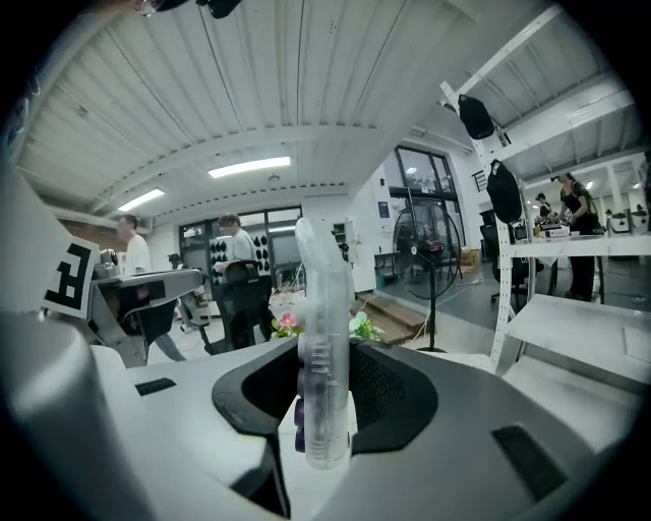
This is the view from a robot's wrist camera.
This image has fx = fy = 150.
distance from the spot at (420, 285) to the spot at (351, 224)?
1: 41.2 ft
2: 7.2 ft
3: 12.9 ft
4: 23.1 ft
2: 7.2 ft
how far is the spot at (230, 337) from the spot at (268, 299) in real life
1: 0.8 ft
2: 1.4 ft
2: 1.4 ft
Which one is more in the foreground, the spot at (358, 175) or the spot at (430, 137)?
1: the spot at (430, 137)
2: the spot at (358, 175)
2: the spot at (358, 175)
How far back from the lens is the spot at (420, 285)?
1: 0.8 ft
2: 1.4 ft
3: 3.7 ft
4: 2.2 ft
3: 3.7 ft
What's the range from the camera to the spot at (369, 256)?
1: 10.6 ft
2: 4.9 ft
1: 10.6 ft
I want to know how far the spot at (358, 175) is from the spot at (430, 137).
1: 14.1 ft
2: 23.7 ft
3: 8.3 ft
1: 14.1 ft
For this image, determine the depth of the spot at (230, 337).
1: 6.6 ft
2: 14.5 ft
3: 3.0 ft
3: 3.0 ft
